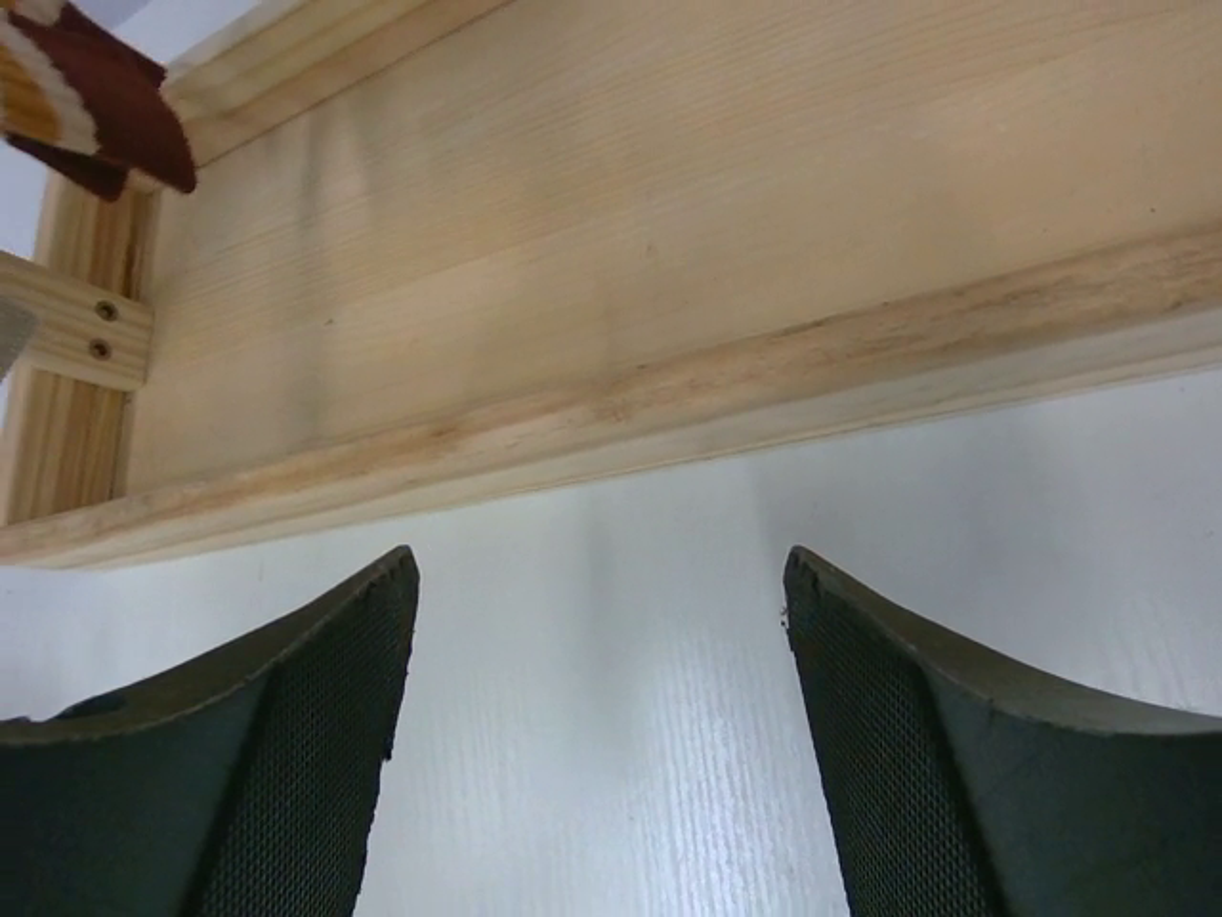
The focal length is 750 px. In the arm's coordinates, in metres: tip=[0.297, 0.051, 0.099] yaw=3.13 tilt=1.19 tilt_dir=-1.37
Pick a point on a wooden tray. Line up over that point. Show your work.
Wooden tray: at (499, 247)
Spot straight below the gripper: (742, 600)
Offset right in the picture ~ -0.091 m
Offset up in the picture ~ 0.144 m
Picture right, in the arm's axes = (cos(yaw), sin(yaw)) = (cos(3.13), sin(3.13)) = (-1.000, 0.012)
Picture up, in the arm's axes = (-sin(yaw), cos(yaw)) = (-0.012, -1.000)
Move = offset right * picture right + offset up * picture up = -0.091 * (-1.000, 0.012) + 0.144 * (-0.012, -1.000) = (0.089, -0.145) m
Target = tip + move = (0.297, 0.051) + (0.089, -0.145) = (0.386, -0.094) m
Distance to move = sqrt(0.089**2 + (-0.145)**2) = 0.170 m
Lined up before the move (within 0.02 m)? 0.170 >= 0.02, so no
